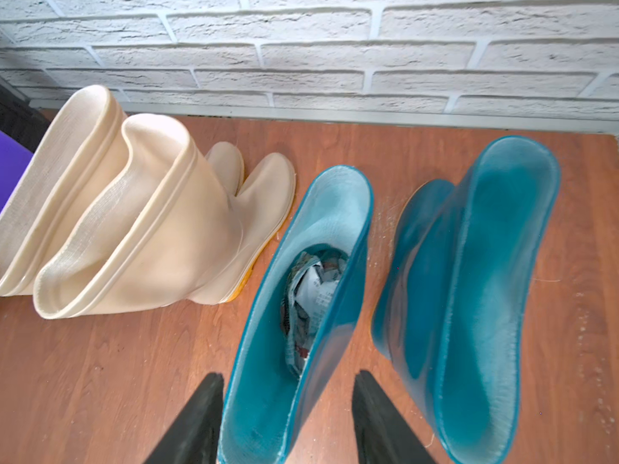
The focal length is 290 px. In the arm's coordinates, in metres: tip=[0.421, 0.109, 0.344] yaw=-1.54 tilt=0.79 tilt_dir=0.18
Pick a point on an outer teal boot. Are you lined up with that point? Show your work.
Outer teal boot: at (250, 446)
Going straight down, the gripper lands at: (309, 364)
Gap right in the picture ≈ -0.034 m
Gap up in the picture ≈ -0.043 m
Picture right, in the arm's axes = (cos(yaw), sin(yaw)) = (cos(-1.54), sin(-1.54)) = (0.031, -1.000)
Picture up, in the arm's axes = (-sin(yaw), cos(yaw)) = (1.000, 0.031)
Move = gap right × picture right + gap up × picture up = -0.034 × (0.031, -1.000) + (-0.043) × (1.000, 0.031) = (-0.044, 0.033) m
New position = tip + move = (0.421, 0.109) + (-0.044, 0.033) = (0.377, 0.142) m
Distance to move = √((-0.044)² + 0.033²) = 0.055 m
Lined up (within 0.02 m)? 0.055 ≥ 0.02, so no
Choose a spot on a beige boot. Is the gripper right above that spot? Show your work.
Beige boot: at (165, 242)
Going straight down, the gripper lands at: (309, 364)
Gap right in the picture ≈ -0.121 m
Gap up in the picture ≈ 0.080 m
Picture right, in the arm's axes = (cos(yaw), sin(yaw)) = (cos(-1.54), sin(-1.54)) = (0.031, -1.000)
Picture up, in the arm's axes = (-sin(yaw), cos(yaw)) = (1.000, 0.031)
Move = gap right × picture right + gap up × picture up = -0.121 × (0.031, -1.000) + 0.080 × (1.000, 0.031) = (0.076, 0.123) m
New position = tip + move = (0.421, 0.109) + (0.076, 0.123) = (0.497, 0.232) m
Distance to move = √(0.076² + 0.123²) = 0.145 m
Lined up (within 0.02 m)? 0.145 ≥ 0.02, so no
